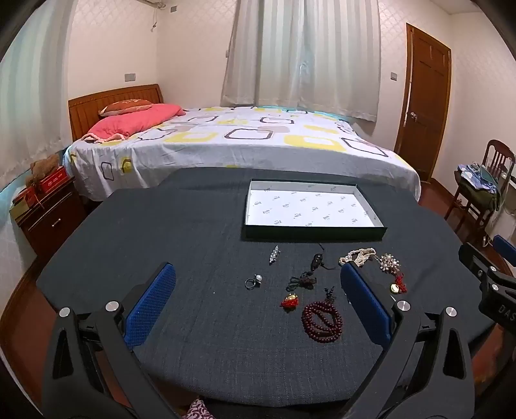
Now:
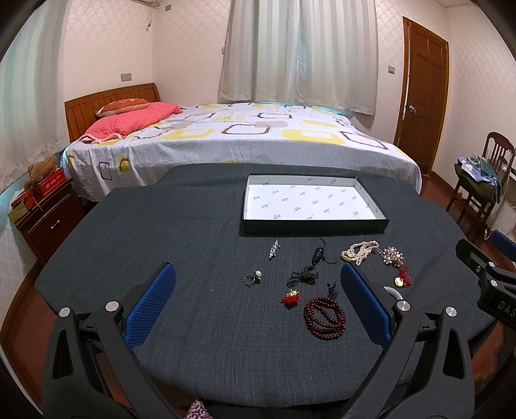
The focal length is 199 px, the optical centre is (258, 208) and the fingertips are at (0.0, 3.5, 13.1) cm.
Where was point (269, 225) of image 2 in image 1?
[270, 230]
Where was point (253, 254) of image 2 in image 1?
[254, 258]
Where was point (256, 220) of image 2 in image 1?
[257, 226]
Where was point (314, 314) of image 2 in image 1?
[311, 317]
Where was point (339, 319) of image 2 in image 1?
[336, 323]
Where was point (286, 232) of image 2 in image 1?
[286, 238]
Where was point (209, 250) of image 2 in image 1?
[211, 253]
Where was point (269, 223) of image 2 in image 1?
[270, 228]
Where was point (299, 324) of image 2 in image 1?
[298, 326]
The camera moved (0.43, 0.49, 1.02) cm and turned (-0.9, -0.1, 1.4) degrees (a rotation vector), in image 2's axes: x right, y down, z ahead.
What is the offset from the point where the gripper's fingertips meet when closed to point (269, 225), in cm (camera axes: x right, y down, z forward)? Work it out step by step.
Match in image 1: (270, 230)
Lens distortion: small
Corrected for the turn = (270, 230) rotated by (0.9, 0.1, -1.4) degrees = (271, 227)
Shift in x = 271 − 269 = 2 px, too small to triangulate
Depth by eye ≈ 38.0 cm
Right of the camera = (x − centre x) × depth ÷ focal length = (269 − 258) × 38.0 ÷ 199 = 2.1 cm
Down from the camera = (y − centre y) × depth ÷ focal length = (225 − 208) × 38.0 ÷ 199 = 3.2 cm
Offset = (right, down, depth) − fingertips = (2.1, 3.2, 38.0) − (0.0, 3.5, 13.1) = (2.1, -0.3, 24.9) cm
If I closed now, would that point be between the fingertips? no
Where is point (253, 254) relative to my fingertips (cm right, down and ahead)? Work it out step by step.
Match in image 1: (254, 258)
Lens distortion: small
Corrected for the turn = (254, 258) rotated by (0.9, 0.1, -1.4) degrees = (256, 255)
Shift in x = 256 − 253 = 3 px, too small to triangulate
Depth by eye ≈ 35.0 cm
Right of the camera = (x − centre x) × depth ÷ focal length = (253 − 258) × 35.0 ÷ 199 = -0.9 cm
Down from the camera = (y − centre y) × depth ÷ focal length = (254 − 208) × 35.0 ÷ 199 = 8.1 cm
Offset = (right, down, depth) − fingertips = (-0.9, 8.1, 35.0) − (0.0, 3.5, 13.1) = (-0.9, 4.6, 21.9) cm
If I closed now, would that point be between the fingertips? no
